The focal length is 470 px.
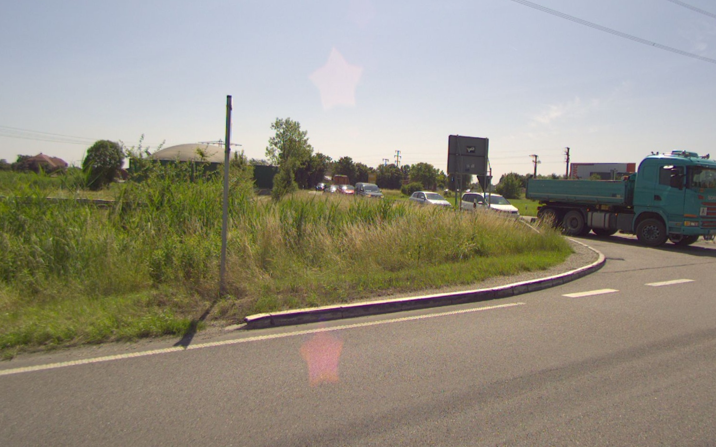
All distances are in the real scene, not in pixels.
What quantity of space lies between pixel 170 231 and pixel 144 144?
9599mm

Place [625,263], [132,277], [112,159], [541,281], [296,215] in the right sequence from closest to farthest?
[132,277]
[541,281]
[296,215]
[625,263]
[112,159]

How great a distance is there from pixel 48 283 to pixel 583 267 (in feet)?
34.7

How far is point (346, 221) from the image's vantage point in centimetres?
1232

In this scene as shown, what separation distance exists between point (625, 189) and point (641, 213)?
1.08m

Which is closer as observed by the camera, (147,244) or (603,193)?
(147,244)

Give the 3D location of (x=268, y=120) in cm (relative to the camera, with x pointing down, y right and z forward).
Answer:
(-1443, -1296, 6709)

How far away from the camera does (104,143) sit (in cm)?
7015

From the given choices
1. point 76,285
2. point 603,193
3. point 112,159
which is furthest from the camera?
point 112,159

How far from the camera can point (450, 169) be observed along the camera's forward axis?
20.8 metres

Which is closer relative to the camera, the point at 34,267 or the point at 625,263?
the point at 34,267

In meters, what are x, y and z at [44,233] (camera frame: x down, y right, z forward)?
(0.15, -4.68, 6.89)

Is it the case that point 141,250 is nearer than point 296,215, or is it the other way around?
point 141,250

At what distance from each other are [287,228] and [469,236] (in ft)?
14.8

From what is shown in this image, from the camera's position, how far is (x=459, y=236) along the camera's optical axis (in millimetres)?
12154

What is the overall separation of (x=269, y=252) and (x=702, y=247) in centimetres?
1609

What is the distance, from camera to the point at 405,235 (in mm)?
11071

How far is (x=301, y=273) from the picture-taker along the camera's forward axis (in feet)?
27.0

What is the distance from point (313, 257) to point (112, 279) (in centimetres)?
386

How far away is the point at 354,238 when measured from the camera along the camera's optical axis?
9.98 meters

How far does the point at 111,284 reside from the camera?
6.69 m

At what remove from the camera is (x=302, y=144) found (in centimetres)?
6962

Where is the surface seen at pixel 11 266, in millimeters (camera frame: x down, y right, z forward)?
(614, -5165, 6895)
